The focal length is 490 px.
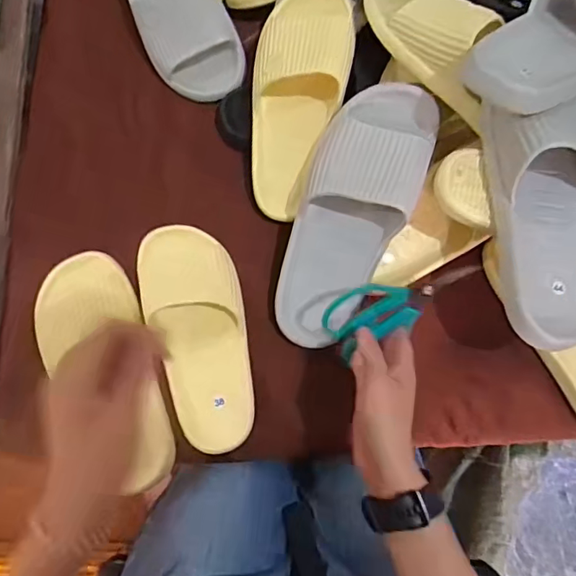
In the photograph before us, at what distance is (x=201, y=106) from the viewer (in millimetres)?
603

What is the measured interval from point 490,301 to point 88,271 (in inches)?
16.74

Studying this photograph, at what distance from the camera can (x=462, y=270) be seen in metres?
0.478

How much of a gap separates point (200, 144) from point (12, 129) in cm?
22.8

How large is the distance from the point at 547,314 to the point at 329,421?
9.90 inches

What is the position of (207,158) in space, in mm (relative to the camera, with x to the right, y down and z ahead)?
(-97, -156, 595)

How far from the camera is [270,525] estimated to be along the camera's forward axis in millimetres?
503

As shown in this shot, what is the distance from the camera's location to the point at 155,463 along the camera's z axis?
0.472 metres

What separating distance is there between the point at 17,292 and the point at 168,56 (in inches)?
12.77

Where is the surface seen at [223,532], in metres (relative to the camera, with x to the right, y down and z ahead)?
(-0.063, 0.239, 0.482)

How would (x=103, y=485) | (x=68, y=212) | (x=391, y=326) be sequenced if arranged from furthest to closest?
(x=68, y=212) → (x=391, y=326) → (x=103, y=485)

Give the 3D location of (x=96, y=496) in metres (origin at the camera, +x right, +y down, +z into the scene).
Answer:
(-0.112, 0.122, 0.290)

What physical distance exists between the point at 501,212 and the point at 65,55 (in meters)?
0.545

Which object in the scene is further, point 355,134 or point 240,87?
point 240,87

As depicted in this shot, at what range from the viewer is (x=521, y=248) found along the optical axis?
1.477 ft

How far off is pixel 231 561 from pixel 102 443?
0.809 ft

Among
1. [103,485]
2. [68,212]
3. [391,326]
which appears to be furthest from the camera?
[68,212]

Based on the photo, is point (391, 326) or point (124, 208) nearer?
point (391, 326)

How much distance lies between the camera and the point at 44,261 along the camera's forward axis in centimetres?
53.7

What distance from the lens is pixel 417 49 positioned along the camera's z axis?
0.497 metres

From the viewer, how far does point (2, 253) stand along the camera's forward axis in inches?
21.51

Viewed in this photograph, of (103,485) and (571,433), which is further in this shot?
(571,433)

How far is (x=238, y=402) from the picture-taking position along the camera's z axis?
0.501 meters
